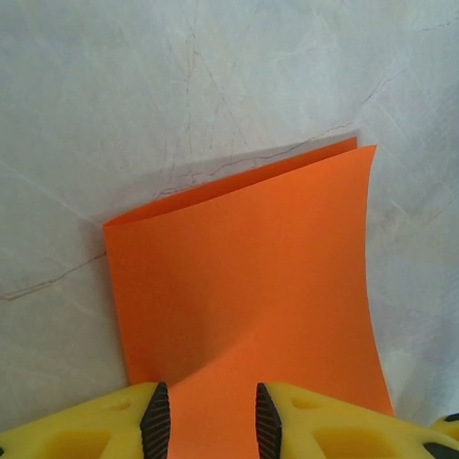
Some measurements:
1. Please find the distance between the orange sheet at pixel (237,271) and the gripper's fingertips. I need it in m.
My estimate: 0.03 metres.
